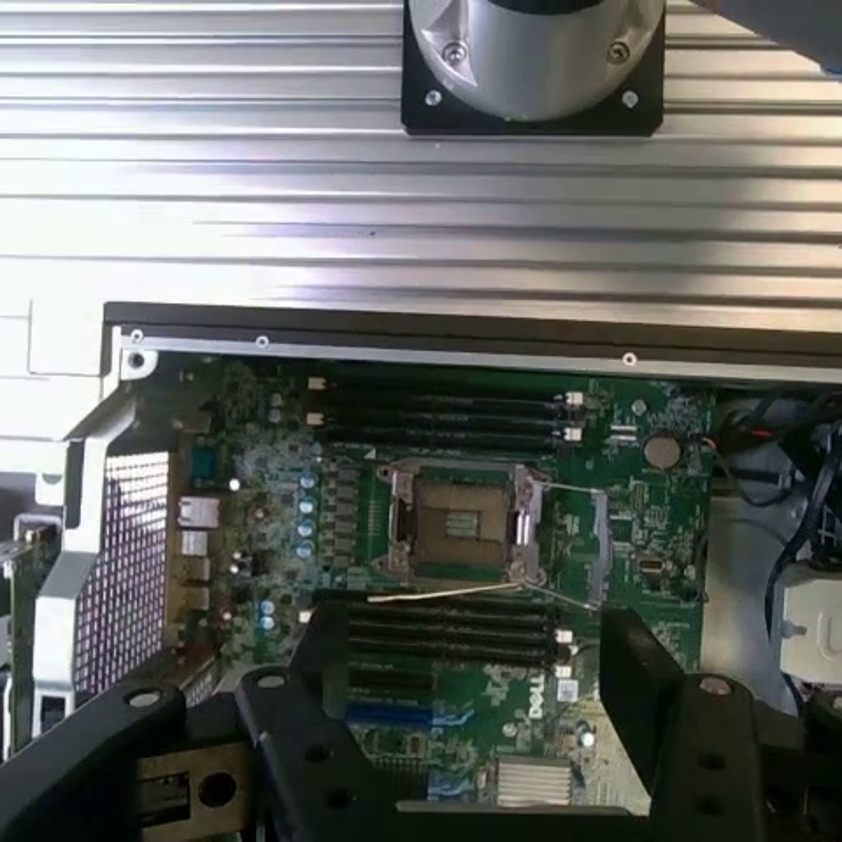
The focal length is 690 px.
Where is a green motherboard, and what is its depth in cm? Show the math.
Pixel: (520, 499)
Opposite edges: (208, 571), (702, 598)
Size in the image = sqrt((702 - 208)^2 + (598 - 571)^2) = 495 px
Physical size ≈ 28.8 cm
Depth = focal length * physical size / size in the image = 690 * 28.8 / 495 = 40.1 cm
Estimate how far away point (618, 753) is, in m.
0.403
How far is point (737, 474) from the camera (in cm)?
41.2
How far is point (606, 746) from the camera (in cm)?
40.3
